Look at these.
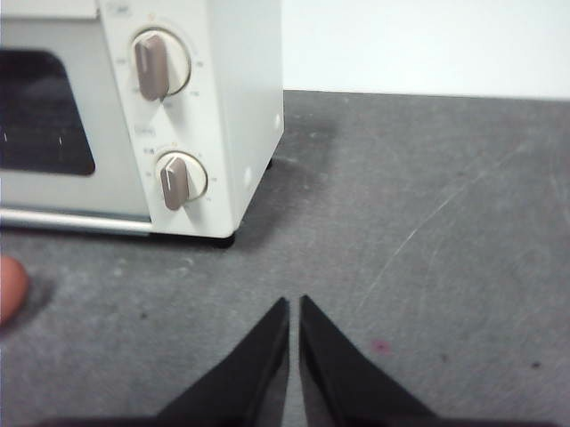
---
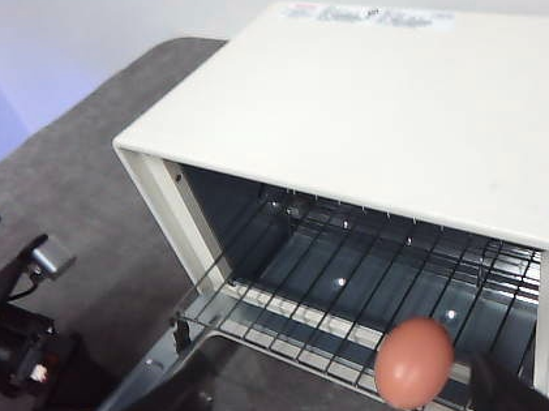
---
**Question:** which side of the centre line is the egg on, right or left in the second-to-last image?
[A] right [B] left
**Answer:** B

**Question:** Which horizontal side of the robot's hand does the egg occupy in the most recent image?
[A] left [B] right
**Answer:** B

